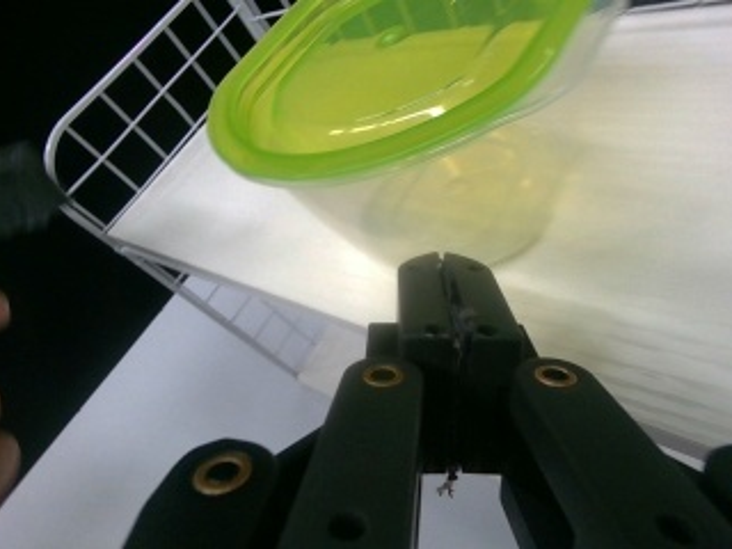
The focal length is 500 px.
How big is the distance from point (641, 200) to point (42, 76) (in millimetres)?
527

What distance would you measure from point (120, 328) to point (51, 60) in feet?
0.945

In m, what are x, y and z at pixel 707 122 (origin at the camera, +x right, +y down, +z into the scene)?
(0.101, -0.045, 0.140)

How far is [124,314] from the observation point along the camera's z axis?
23.37 inches

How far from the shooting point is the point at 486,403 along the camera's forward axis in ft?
0.246

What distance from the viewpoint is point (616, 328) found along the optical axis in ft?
0.348

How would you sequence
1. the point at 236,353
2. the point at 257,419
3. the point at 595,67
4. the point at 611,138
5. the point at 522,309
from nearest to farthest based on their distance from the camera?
the point at 522,309, the point at 611,138, the point at 595,67, the point at 257,419, the point at 236,353

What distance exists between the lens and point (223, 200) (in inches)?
9.29

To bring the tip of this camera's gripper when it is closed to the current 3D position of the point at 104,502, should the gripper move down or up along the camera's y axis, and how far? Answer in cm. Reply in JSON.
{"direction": "down", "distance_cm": 18.9}

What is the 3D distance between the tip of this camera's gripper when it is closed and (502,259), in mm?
34

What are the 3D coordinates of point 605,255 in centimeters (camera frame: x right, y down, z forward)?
(6.5, -0.5, 13.2)

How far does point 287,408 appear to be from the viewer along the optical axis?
403mm

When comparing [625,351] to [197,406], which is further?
[197,406]

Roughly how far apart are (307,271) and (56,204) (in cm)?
8.9

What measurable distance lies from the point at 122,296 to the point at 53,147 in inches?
14.89

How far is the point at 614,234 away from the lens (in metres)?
0.134

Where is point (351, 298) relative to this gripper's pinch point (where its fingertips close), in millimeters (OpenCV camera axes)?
(-19, 1, 49)

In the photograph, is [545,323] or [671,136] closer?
[545,323]

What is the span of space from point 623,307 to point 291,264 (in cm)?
11.4

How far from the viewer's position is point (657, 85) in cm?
15.8

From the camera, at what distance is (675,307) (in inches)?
4.52

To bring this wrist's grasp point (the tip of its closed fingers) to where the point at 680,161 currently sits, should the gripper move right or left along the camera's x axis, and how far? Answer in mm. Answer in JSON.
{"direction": "right", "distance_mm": 76}

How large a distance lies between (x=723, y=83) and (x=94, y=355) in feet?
2.018

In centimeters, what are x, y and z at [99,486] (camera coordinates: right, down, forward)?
(-23.5, 18.7, 44.9)

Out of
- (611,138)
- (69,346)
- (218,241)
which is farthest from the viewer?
(69,346)

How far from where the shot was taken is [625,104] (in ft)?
0.525

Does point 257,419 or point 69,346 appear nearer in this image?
point 257,419
